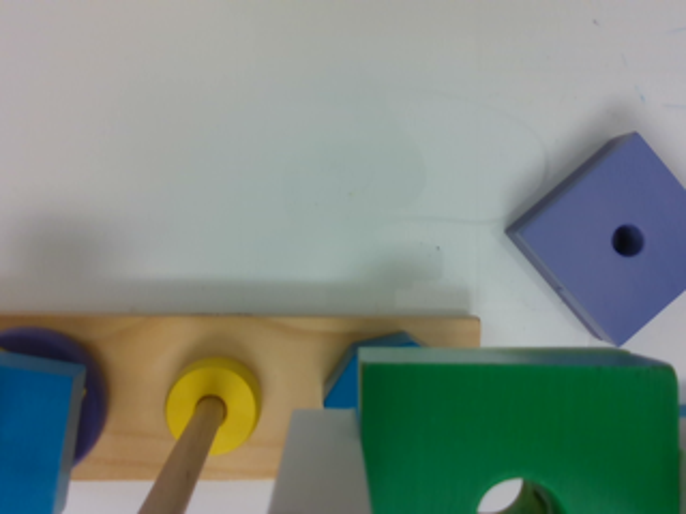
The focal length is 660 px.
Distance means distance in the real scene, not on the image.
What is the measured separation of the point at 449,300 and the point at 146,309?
16.4 centimetres

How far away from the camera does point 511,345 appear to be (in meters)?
0.367

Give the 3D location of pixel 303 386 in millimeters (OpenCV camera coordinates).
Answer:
(-21, 69, 345)

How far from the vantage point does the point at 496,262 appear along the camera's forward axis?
36.3cm

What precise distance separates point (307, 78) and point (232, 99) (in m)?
0.041

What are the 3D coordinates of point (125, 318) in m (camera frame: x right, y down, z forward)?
(-0.112, 0.032, 0.339)

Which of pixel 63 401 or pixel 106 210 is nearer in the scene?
pixel 63 401

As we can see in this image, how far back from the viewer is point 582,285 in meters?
0.338

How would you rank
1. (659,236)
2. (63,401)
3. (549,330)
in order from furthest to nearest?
1. (549,330)
2. (659,236)
3. (63,401)

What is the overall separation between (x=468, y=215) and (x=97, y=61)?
8.37 inches

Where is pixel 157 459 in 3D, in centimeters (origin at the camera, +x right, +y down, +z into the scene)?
(-9.6, 10.6, 34.3)

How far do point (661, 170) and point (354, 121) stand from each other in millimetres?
159

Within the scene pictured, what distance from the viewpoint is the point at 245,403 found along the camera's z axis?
32.5 centimetres

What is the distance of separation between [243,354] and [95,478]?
3.91 inches

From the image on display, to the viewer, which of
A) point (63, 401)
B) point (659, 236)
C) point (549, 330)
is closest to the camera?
point (63, 401)

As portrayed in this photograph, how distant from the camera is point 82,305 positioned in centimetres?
35.4

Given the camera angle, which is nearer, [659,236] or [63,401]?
[63,401]

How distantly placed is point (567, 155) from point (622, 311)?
8.9 centimetres

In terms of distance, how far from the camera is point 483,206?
36.1cm

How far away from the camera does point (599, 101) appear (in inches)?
14.14

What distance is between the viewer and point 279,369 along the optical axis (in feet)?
1.129

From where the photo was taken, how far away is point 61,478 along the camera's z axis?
0.290 metres

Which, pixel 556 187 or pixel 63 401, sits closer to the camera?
pixel 63 401
